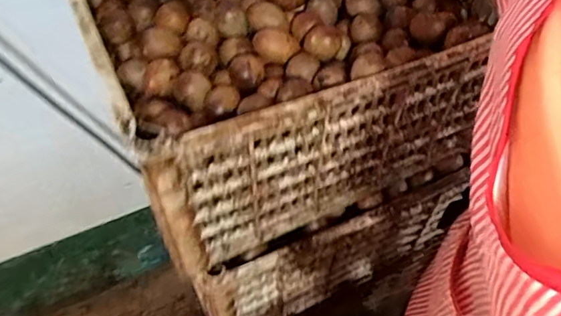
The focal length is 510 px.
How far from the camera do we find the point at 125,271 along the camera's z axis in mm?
1288

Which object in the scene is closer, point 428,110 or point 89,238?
point 428,110

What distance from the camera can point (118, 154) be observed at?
840 millimetres

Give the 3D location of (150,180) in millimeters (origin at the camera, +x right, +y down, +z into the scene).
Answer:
(-109, 17, 443)

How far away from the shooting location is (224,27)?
1.840 feet

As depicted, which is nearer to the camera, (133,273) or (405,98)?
(405,98)

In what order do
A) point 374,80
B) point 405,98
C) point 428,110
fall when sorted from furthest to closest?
point 428,110 → point 405,98 → point 374,80

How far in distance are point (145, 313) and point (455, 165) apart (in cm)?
90.4

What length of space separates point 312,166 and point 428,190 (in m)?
0.224

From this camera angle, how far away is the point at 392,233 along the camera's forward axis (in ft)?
2.494

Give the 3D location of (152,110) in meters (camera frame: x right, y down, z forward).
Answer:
(-0.119, -0.046, 0.483)

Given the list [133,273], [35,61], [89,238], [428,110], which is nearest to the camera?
[428,110]

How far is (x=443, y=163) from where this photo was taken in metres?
0.695

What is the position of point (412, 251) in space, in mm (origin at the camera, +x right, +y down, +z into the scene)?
(227, 157, 873)

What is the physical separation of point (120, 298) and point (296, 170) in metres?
0.925

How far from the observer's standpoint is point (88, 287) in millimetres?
1251

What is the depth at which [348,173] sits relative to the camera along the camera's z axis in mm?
613

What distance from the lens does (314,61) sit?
52.0 cm

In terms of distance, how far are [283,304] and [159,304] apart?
62.9 cm

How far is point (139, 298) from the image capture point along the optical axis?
4.338 ft

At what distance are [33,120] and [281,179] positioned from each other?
503 mm

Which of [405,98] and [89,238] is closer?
[405,98]

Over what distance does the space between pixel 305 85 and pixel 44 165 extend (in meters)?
0.627
